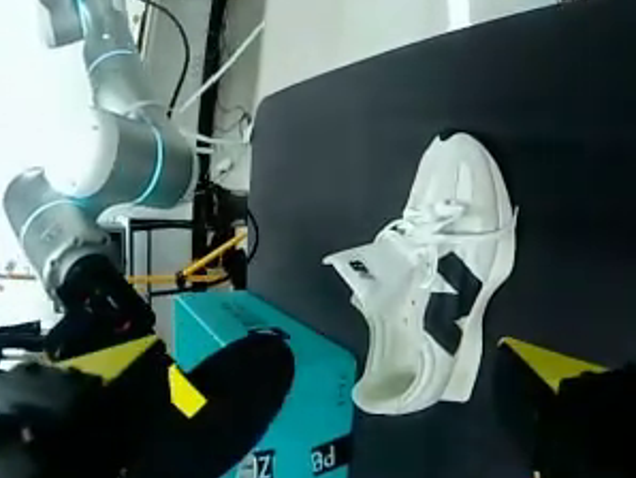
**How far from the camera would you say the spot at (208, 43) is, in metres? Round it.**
3.38 metres

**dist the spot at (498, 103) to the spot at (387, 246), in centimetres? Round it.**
18 centimetres

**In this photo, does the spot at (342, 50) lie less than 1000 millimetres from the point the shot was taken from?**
no

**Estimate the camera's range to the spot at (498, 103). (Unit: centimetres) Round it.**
41 centimetres

